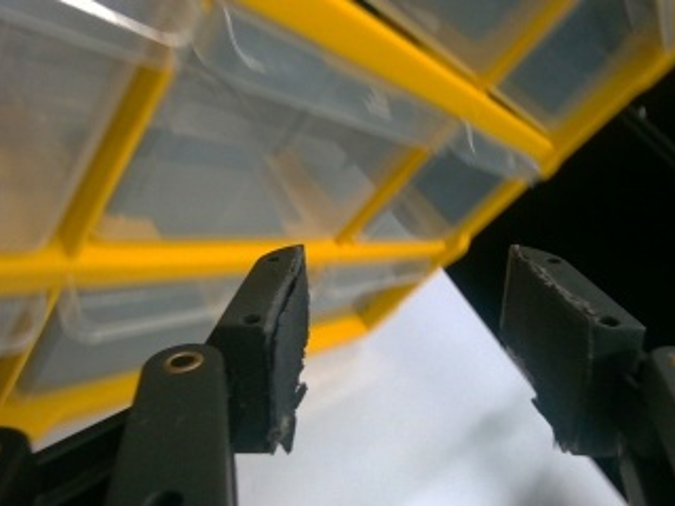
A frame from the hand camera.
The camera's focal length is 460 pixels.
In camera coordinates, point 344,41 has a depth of 11.9 cm.
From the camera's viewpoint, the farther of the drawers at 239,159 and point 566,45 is point 566,45.
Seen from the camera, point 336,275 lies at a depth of 23.9 cm.
